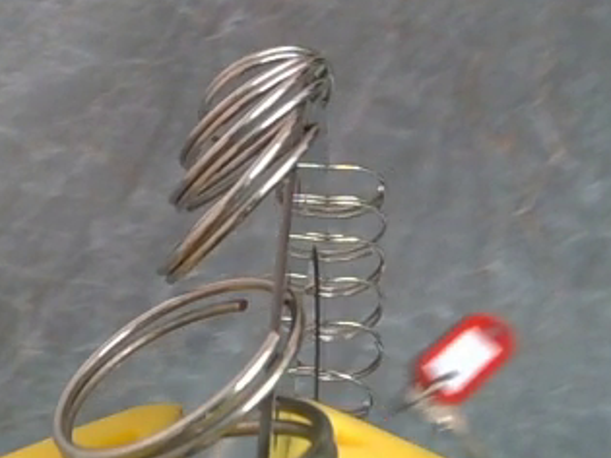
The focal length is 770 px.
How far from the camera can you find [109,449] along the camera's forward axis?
0.254 feet

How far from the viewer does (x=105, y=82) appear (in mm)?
393

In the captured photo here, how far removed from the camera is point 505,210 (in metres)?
0.371

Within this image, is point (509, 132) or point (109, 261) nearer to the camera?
point (109, 261)

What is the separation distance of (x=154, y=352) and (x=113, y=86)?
0.159 m

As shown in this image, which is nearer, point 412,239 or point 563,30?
point 412,239

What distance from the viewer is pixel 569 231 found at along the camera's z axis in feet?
1.203

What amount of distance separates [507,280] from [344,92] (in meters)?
0.131

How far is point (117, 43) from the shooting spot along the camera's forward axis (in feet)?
1.357

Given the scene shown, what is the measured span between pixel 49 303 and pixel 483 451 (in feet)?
0.581

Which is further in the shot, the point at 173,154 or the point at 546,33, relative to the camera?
the point at 546,33

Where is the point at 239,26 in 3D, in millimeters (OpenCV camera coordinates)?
(-38, -118, 435)

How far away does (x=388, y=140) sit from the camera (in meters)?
0.391

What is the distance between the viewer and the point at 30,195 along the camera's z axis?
0.342 metres

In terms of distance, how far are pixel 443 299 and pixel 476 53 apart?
172 millimetres

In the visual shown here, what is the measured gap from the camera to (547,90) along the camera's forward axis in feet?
1.406

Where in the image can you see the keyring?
[466,358]

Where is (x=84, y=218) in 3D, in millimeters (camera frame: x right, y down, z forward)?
(-100, -5, 337)
